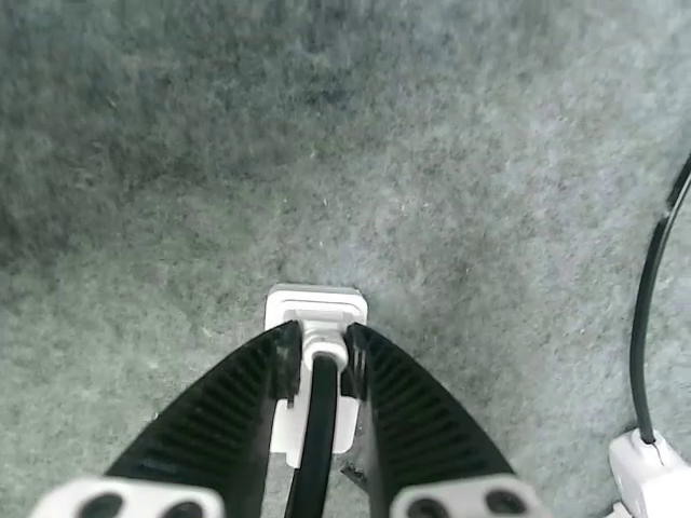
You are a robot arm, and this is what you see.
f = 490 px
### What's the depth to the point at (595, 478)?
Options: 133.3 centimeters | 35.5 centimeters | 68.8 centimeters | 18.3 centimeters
18.3 centimeters

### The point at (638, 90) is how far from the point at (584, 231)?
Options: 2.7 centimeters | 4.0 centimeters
4.0 centimeters

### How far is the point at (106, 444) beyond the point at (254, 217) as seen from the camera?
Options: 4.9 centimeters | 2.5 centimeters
2.5 centimeters

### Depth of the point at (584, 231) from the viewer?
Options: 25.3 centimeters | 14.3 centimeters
14.3 centimeters

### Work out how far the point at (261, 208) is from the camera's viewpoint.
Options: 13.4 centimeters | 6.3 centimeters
13.4 centimeters

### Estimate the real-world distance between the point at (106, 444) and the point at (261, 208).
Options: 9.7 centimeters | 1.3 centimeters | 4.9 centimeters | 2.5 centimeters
9.7 centimeters

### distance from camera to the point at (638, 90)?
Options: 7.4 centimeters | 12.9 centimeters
12.9 centimeters

